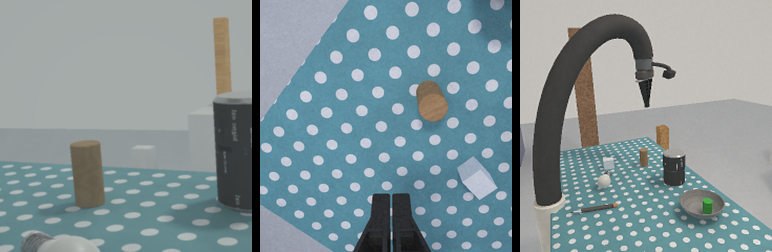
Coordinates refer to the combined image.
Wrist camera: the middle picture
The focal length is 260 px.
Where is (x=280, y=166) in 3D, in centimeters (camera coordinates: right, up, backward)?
(-16.2, -6.2, -41.0)

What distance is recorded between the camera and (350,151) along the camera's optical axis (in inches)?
15.46

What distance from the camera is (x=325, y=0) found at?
3.404 ft

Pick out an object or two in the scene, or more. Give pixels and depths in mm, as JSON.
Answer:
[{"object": "block", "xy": [476, 178], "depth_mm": 354}, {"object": "cylinder", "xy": [431, 101], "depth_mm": 285}]

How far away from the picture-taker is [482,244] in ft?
1.461

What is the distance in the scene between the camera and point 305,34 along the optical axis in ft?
3.586

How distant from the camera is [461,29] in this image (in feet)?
1.039

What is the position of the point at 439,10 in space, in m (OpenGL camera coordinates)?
(0.064, 0.139, -0.310)

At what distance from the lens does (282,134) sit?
0.388 meters

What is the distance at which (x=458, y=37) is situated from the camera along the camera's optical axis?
32.1 centimetres

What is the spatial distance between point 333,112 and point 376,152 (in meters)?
0.086

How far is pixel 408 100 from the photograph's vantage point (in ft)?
1.169
